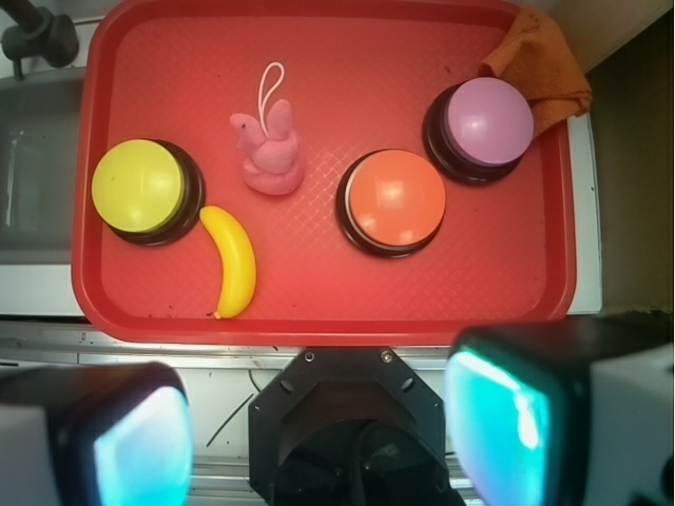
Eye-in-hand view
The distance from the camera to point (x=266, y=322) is 28.2 cm.
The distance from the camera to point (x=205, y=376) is 28.3 cm.
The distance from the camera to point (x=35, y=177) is 29.7 cm.
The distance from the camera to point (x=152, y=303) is 28.4 cm.
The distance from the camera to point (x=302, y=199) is 29.0 cm.
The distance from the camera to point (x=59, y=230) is 29.3 cm.
